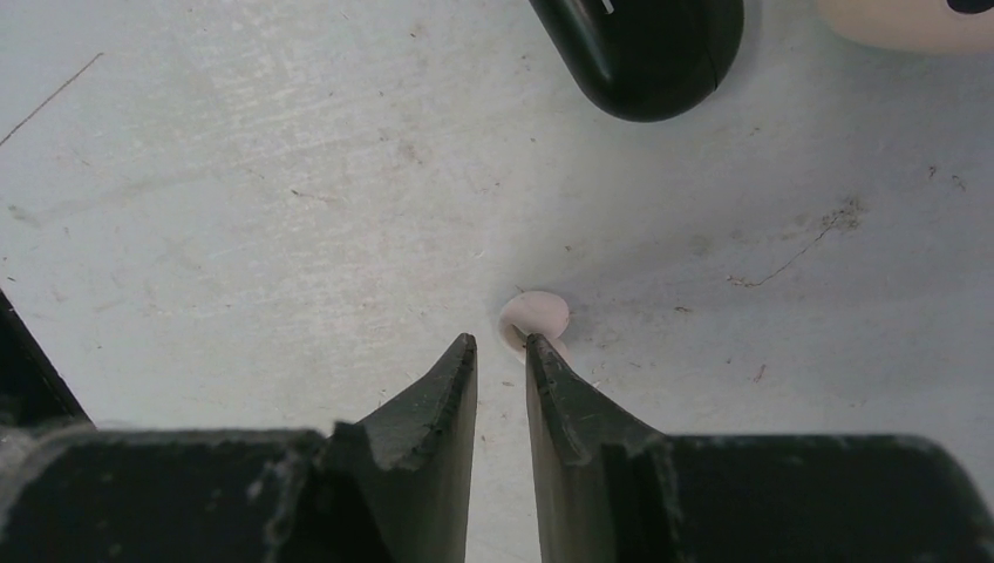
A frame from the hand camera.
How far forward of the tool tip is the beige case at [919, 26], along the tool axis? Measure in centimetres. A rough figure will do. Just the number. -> 3
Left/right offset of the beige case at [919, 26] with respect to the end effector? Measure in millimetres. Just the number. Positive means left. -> -90
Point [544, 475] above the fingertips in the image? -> no
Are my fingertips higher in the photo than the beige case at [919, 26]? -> no
